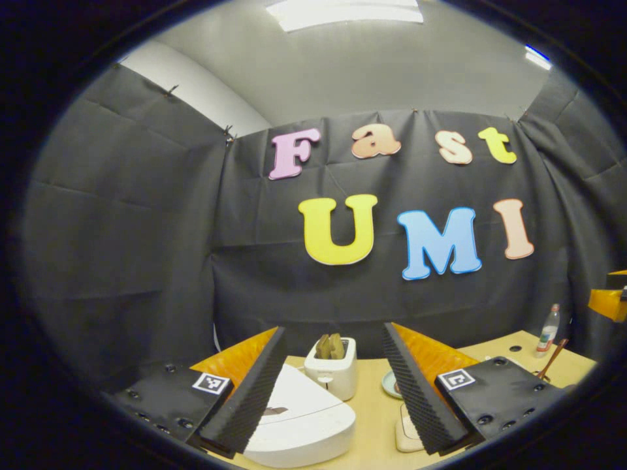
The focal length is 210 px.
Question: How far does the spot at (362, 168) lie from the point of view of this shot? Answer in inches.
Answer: 37.3

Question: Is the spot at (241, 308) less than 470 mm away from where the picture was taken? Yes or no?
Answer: No

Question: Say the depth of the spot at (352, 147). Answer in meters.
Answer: 0.995

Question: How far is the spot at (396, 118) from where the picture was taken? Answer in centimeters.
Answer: 96.6

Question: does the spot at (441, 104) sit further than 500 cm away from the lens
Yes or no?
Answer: No

